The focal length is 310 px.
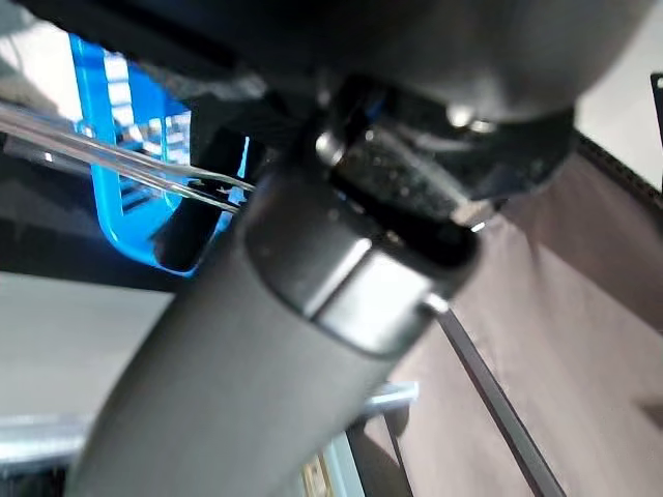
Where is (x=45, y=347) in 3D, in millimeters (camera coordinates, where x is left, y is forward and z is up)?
(398, 429, -113)

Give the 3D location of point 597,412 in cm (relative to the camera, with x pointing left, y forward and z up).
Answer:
(-56.8, 66.4, -31.6)

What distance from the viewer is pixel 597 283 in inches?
28.09

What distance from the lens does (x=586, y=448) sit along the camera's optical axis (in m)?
0.663

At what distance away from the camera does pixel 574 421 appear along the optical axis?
0.687 metres

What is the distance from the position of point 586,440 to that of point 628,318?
278mm

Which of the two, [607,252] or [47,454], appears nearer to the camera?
[47,454]

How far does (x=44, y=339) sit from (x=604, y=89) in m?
1.012

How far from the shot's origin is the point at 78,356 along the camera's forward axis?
440 millimetres

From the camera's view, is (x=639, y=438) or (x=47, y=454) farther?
(x=639, y=438)

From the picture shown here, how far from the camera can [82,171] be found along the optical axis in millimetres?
491

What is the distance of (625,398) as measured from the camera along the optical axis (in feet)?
2.095

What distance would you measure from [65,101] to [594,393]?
1.168 meters

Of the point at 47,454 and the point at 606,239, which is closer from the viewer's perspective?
the point at 47,454

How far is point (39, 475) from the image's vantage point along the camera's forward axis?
306 millimetres

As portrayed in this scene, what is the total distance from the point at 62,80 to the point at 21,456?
1.779 feet

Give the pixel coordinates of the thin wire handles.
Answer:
[125, 167]

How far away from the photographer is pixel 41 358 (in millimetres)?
410
